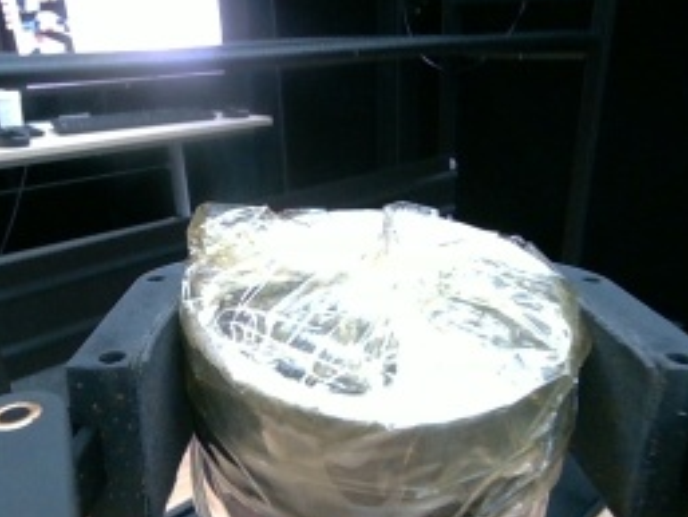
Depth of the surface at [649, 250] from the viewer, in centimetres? about 116.0 centimetres
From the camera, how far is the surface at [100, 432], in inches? about 2.7 inches
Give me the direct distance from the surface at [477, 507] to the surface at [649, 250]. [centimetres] about 123.1 centimetres
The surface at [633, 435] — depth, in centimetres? about 7.7 centimetres
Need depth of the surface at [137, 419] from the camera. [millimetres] about 69 millimetres
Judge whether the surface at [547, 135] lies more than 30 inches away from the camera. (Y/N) Y
